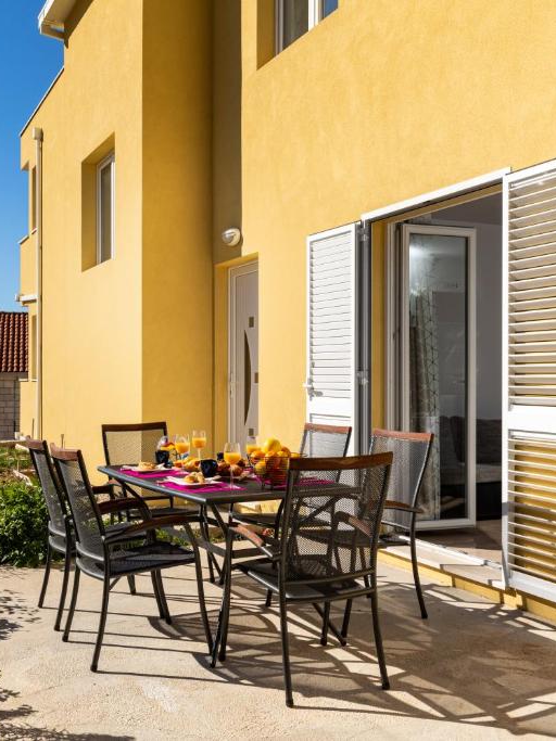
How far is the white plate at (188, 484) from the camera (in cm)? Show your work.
Opposite edges: (163, 481), (221, 486)
Physical size: about 31.6 cm
Size in pixels = sqrt((221 - 163)^2 + (486 - 481)^2) = 58 px
Focal length: about 750 px
Distance = focal length * physical size / size in pixels = 750 * 31.6 / 58 = 408.6 cm
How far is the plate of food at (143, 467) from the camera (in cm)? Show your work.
Opposite edges: (122, 469), (157, 465)
Physical size: about 21.8 cm
Size in pixels = sqrt((157 - 122)^2 + (469 - 465)^2) = 35 px
Distance = focal length * physical size / size in pixels = 750 * 21.8 / 35 = 467.1 cm
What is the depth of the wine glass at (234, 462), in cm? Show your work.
Opposite edges: (228, 444), (239, 478)
Physical size: about 19.5 cm
Size in pixels = sqrt((239 - 228)^2 + (478 - 444)^2) = 36 px
Distance = focal length * physical size / size in pixels = 750 * 19.5 / 36 = 406.2 cm
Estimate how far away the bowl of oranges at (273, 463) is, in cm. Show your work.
Opposite edges: (247, 455), (299, 455)
Physical size: about 27.5 cm
Size in pixels = 299 - 247 = 52 px
Distance = focal length * physical size / size in pixels = 750 * 27.5 / 52 = 396.6 cm
